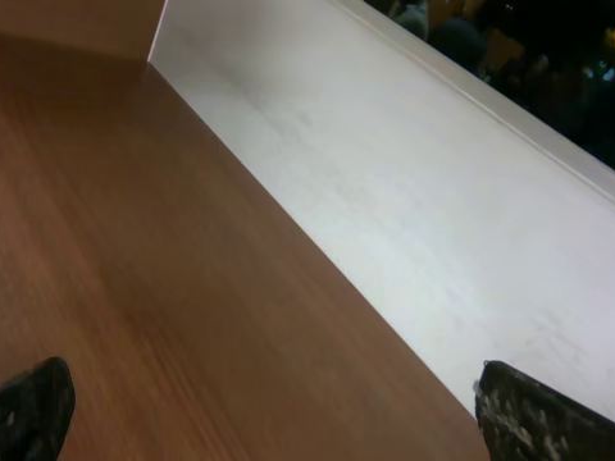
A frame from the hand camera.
- Please tell me the depth of the surface at (68, 217) as seen from the camera.
(1) 39 inches
(2) 73 inches
(3) 12 inches
(4) 21 inches
- 4
- which is deeper the surface at (42, 441) or the surface at (212, 87)
(1) the surface at (42, 441)
(2) the surface at (212, 87)
- 2
- Please tell me the depth of the surface at (324, 231) as seen from the camera.
(1) 82 inches
(2) 32 inches
(3) 51 inches
- 2
- I want to know how far the surface at (204, 28) is from the camera.
(1) 64 inches
(2) 21 inches
(3) 36 inches
(4) 113 inches
- 3
- What's the length of the vector from the surface at (191, 380) to the surface at (212, 87)?
(1) 115 inches
(2) 27 inches
(3) 56 inches
- 2
- How much distance separates the camera from the surface at (191, 380)?
(1) 34 inches
(2) 18 inches
- 2
- Give me the depth of the surface at (1, 202).
(1) 10 inches
(2) 20 inches
(3) 39 inches
(4) 5 inches
- 2
- Compute the norm of the vector from the surface at (42, 441) to the surface at (1, 202).
(1) 21 inches
(2) 74 inches
(3) 11 inches
(4) 40 inches
- 1
